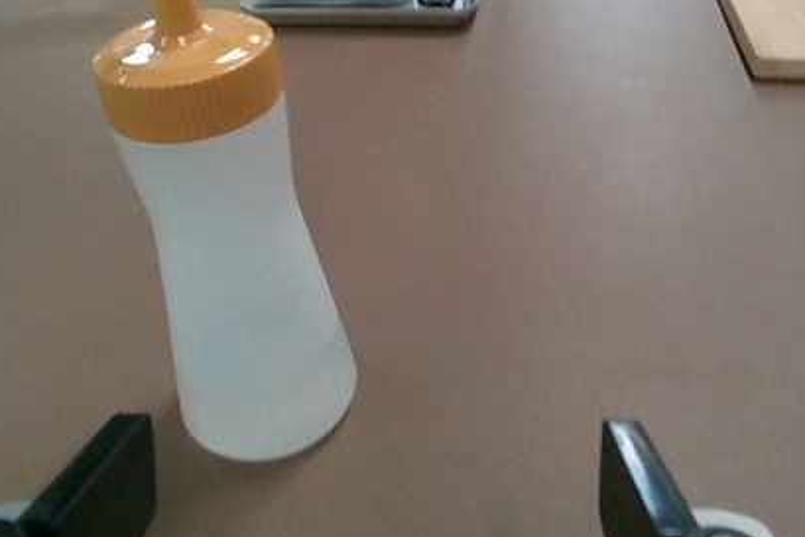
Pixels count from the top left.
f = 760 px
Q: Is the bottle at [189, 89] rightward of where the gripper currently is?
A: no
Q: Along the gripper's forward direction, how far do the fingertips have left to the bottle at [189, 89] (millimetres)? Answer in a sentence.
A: In the pointing direction, the distance still to close between the jaws and the bottle at [189, 89] is 35 millimetres.
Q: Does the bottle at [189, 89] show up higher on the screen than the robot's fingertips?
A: Yes.
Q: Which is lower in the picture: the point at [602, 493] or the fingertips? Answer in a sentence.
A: In the picture, the point at [602, 493] appears lower than the fingertips.
